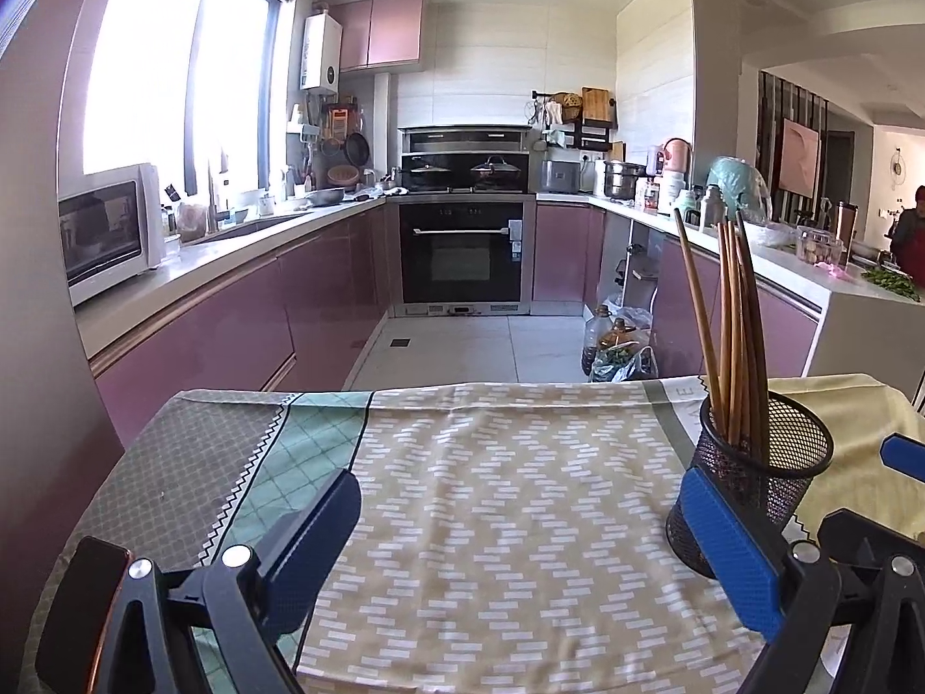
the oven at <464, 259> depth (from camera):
244.1 cm.
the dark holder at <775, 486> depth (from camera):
17.0 cm.
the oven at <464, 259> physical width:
81.6 cm.
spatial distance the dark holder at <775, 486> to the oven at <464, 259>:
241.6 cm.
